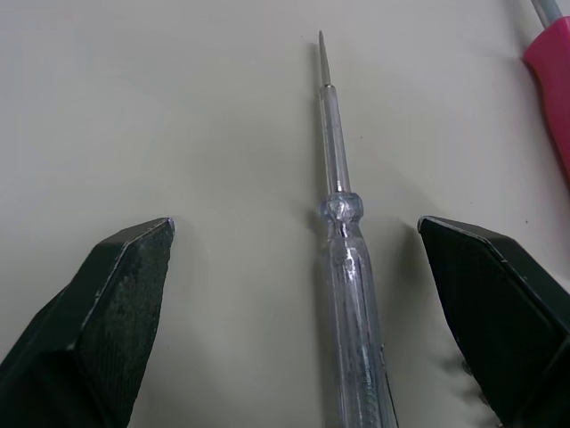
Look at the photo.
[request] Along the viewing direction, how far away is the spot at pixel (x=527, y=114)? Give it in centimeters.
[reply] 13.0cm
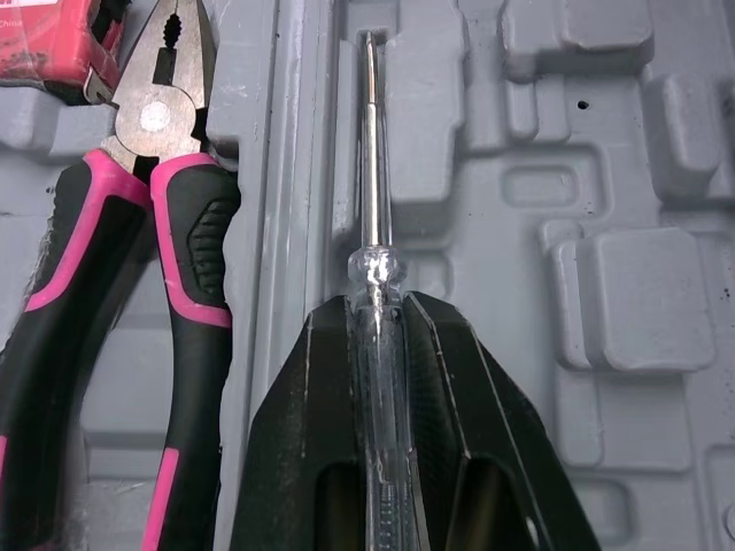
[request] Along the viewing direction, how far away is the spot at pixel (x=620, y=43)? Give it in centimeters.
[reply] 10.8cm
